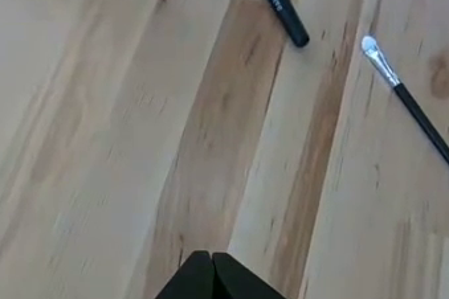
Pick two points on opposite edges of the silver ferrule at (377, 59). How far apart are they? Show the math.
True size ≈ 3.8 cm
Edge pixels: (364, 38), (394, 85)
Apparent size = √((394 − 364)² + (85 − 38)²) = 56 px
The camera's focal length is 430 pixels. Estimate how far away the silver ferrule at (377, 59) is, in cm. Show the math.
Distance = focal length × true size / apparent size = 430 × 3.8 / 56 = 29.2 cm
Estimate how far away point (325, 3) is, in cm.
29.1
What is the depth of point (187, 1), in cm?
27.7
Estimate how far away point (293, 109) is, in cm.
26.3
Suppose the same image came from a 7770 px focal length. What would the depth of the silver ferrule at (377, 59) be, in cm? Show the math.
Distance = focal length × true size / apparent size = 7770 × 3.8 / 56 = 527.2 cm
